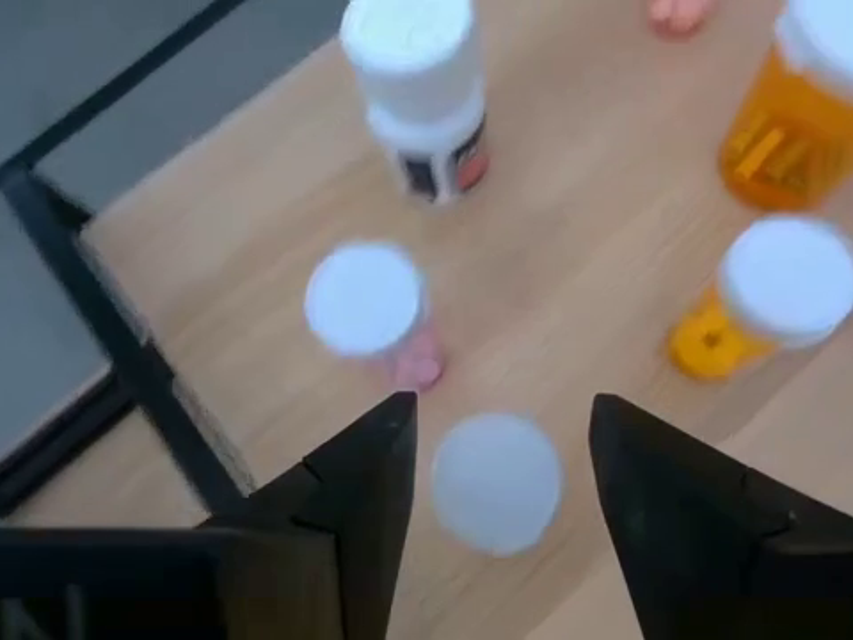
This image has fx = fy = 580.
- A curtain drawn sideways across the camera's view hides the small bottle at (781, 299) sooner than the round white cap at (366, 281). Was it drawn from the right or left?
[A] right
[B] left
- A
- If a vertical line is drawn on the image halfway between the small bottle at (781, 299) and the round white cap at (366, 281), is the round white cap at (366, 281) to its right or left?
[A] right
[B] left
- B
